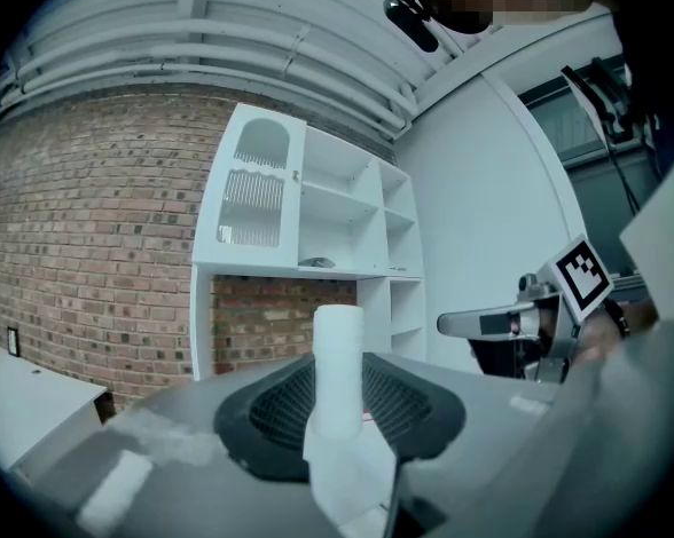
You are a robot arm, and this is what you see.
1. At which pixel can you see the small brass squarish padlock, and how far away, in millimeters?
no small brass squarish padlock visible
